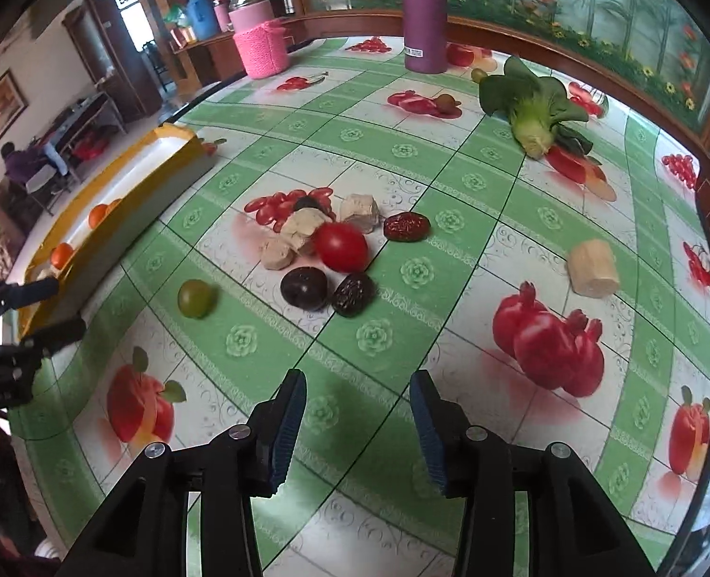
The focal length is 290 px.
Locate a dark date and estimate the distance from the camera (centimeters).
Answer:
(354,293), 16.0 centimeters

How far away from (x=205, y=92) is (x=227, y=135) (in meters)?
0.22

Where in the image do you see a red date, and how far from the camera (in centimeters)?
(405,227), 18.0 centimeters

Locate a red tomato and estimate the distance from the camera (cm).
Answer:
(341, 248), 16.4 cm

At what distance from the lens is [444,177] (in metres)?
0.22

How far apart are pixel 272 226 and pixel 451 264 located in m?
0.13

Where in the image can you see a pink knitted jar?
(261, 45)

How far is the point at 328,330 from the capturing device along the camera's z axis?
0.17 metres

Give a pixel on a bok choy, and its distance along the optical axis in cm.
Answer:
(530, 111), 20.6 cm

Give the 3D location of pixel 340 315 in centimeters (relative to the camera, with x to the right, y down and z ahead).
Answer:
(-0.8, 1.5, 16.8)

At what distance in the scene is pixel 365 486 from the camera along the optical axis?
12.5 centimetres

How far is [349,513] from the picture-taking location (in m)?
0.12

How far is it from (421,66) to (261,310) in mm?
396

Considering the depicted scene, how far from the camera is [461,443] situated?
71 millimetres

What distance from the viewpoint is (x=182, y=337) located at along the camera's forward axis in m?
0.18

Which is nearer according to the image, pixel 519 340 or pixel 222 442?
pixel 222 442

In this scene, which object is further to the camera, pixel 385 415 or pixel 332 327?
pixel 332 327

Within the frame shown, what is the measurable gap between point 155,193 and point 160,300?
0.371 ft

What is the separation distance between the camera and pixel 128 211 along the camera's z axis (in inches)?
8.13

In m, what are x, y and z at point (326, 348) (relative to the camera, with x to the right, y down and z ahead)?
(-0.016, 0.034, 0.163)

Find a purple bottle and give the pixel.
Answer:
(423, 25)

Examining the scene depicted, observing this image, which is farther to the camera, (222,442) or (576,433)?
(576,433)

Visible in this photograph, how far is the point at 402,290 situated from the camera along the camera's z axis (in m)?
0.17
